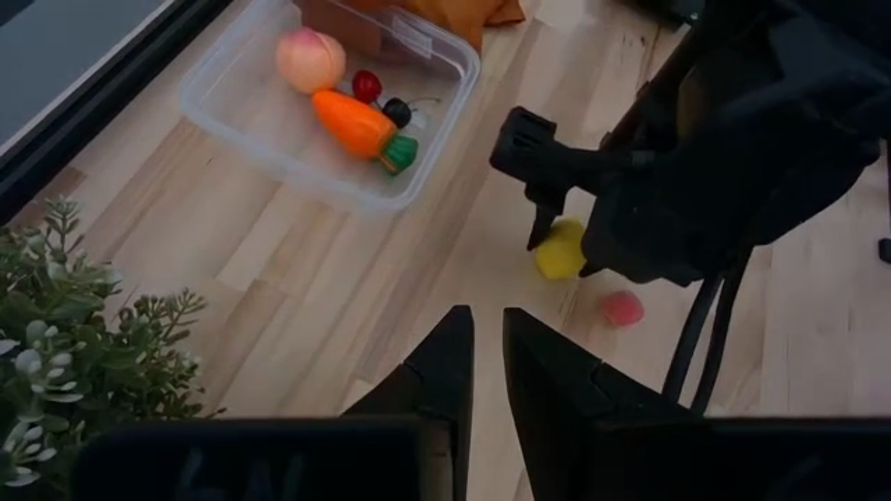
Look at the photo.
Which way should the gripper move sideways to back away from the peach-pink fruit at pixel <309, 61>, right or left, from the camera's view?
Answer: right
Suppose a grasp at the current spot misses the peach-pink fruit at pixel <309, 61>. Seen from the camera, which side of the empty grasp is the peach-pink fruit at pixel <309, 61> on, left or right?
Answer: left
